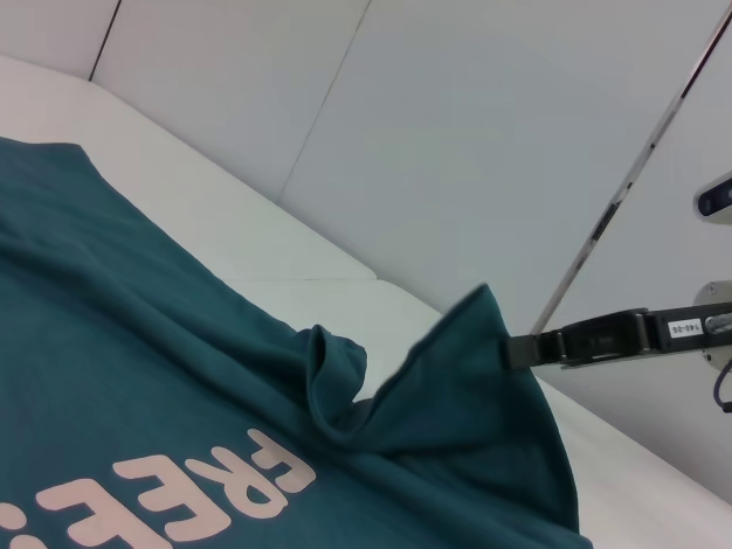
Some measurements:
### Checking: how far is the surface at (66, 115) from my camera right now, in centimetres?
Approx. 82.9 cm.

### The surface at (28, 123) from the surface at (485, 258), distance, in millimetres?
Approx. 502 mm.

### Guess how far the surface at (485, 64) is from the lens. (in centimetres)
Approx. 80.0 cm.

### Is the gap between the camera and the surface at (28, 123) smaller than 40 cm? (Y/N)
N.

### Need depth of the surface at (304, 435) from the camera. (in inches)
Approx. 15.8 in.

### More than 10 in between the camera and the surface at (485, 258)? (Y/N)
Y.

